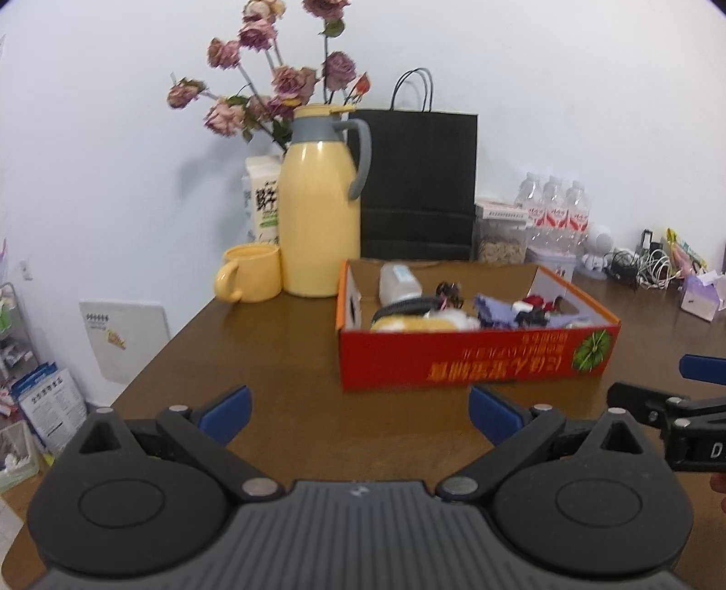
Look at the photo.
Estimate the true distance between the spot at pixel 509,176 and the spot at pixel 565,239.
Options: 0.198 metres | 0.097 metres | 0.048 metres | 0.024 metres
0.198 metres
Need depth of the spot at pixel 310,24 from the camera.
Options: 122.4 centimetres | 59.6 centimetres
59.6 centimetres
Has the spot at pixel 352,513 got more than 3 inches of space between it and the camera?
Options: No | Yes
No
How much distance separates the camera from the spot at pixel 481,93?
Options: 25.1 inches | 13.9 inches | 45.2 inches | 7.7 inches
25.1 inches
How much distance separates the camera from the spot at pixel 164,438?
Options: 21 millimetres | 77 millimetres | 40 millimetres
77 millimetres
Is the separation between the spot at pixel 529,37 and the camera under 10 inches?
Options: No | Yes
No
